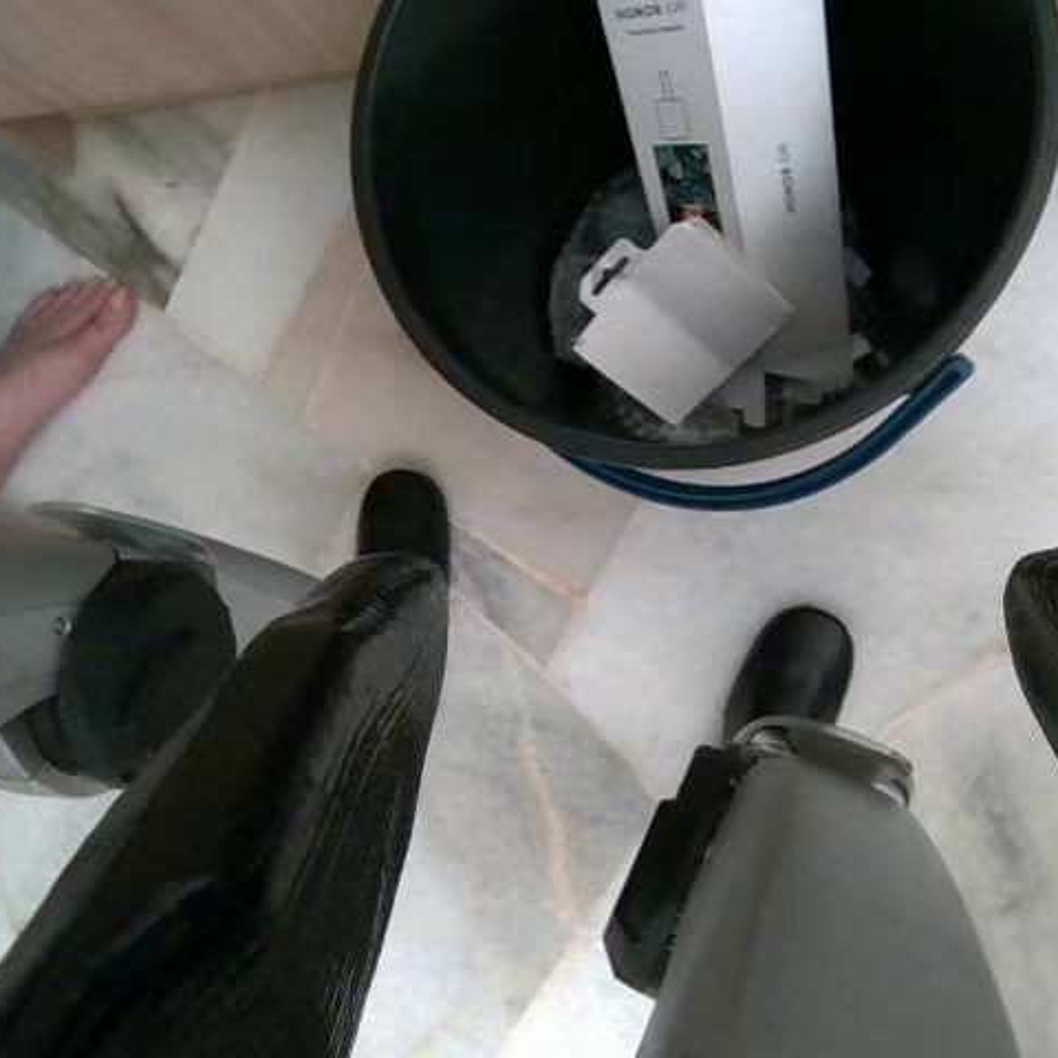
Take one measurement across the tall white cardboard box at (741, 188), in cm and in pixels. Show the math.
Actual span ~ 10.3 cm
Edge pixels: (648, 196), (837, 181)
Apparent span = sqrt((837 - 648)**2 + (196 - 181)**2) = 190 px
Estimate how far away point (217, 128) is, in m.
0.719
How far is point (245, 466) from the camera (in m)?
0.721
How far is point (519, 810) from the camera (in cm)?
67.0
